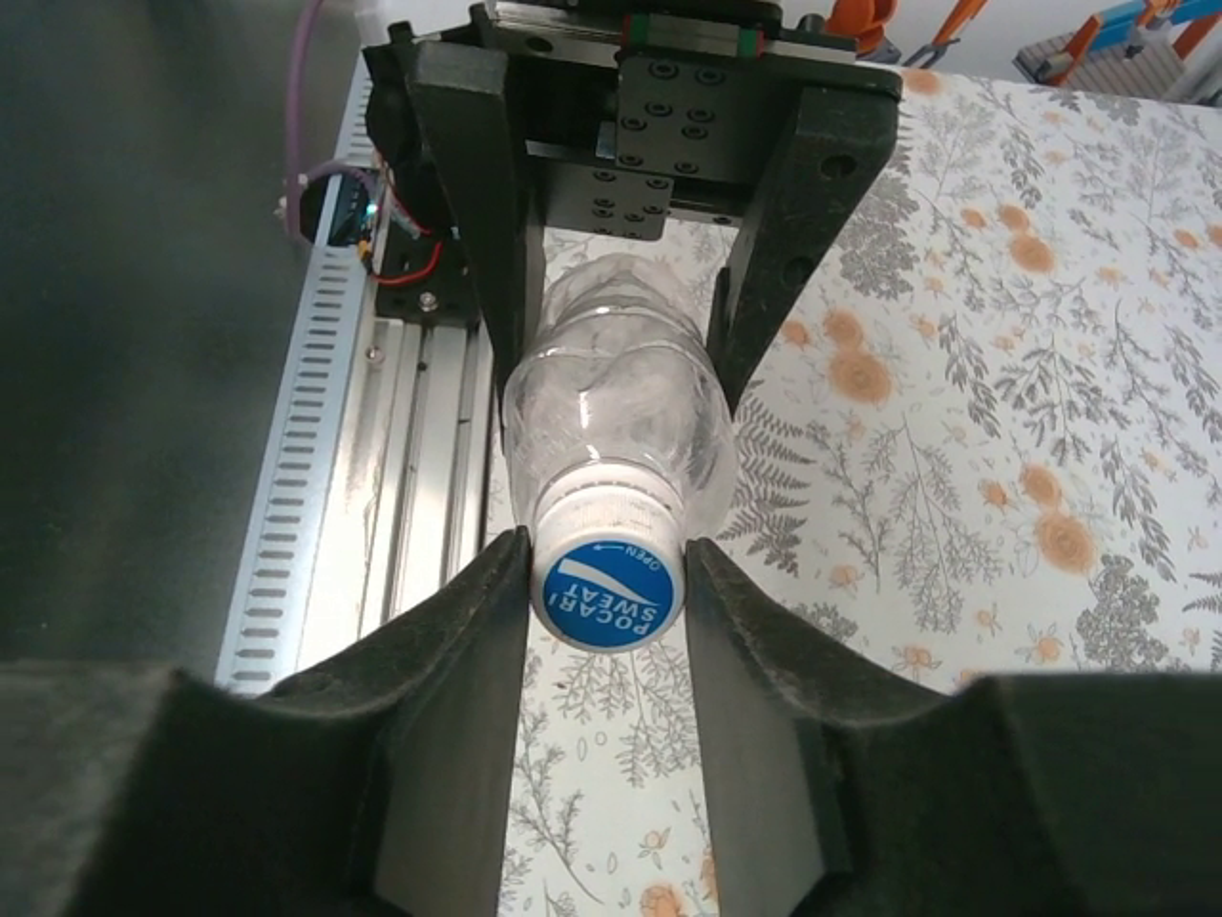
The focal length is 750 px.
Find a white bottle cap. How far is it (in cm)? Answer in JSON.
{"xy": [608, 533], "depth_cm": 13.6}
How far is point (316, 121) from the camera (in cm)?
57.8
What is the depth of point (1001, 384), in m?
0.551
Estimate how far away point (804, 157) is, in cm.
16.1
